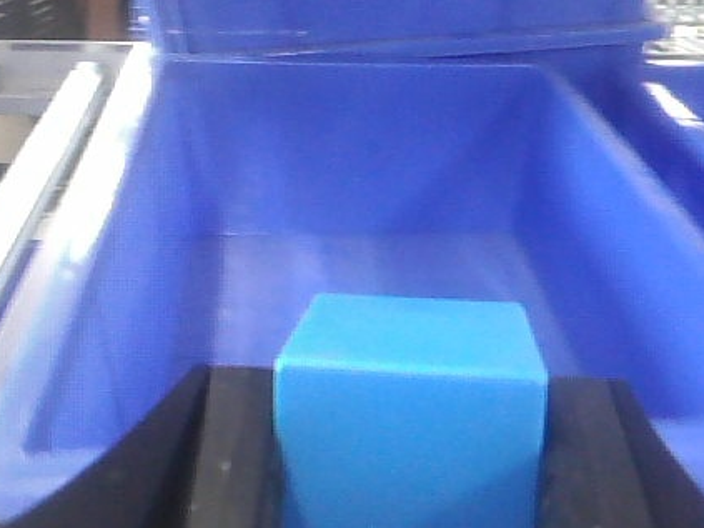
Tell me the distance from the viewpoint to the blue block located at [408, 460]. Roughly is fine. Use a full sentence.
Seen from the camera, the blue block located at [408, 460] lies at a depth of 105 mm.
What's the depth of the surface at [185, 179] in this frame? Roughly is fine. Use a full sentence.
The picture puts the surface at [185, 179] at a depth of 726 mm.
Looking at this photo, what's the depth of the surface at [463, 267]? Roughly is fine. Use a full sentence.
From where the picture was taken, the surface at [463, 267] is about 733 mm away.
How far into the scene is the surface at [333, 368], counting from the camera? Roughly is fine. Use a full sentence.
As far as I can tell, the surface at [333, 368] is 102 mm from the camera.
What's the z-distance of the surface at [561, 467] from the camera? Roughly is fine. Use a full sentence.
Along the camera's viewing axis, the surface at [561, 467] is 95 mm out.
